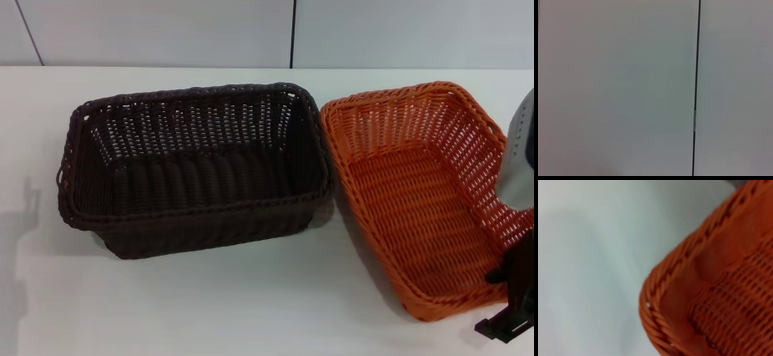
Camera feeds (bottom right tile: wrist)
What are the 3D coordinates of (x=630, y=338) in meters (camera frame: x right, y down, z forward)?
(-0.024, 0.068, 0.247)

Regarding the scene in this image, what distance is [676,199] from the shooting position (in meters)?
0.27

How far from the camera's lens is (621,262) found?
0.860 ft

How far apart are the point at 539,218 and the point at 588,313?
12.0cm

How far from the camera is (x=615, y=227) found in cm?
27.0

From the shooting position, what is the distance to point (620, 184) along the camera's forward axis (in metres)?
0.28

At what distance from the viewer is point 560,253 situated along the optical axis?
270 millimetres

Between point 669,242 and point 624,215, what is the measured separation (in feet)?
0.19

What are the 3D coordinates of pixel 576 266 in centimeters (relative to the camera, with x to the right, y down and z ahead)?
(-8.3, -0.2, 26.5)

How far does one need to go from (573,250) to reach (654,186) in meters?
0.11

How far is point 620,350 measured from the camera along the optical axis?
246 mm

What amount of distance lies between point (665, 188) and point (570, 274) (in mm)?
137

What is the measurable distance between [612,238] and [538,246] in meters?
0.08

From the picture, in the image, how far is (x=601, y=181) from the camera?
0.28 meters

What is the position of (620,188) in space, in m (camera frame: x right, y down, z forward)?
(-0.038, -0.087, 0.280)

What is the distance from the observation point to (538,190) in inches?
11.37

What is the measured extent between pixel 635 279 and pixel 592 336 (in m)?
0.07

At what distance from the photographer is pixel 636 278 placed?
10.14 inches
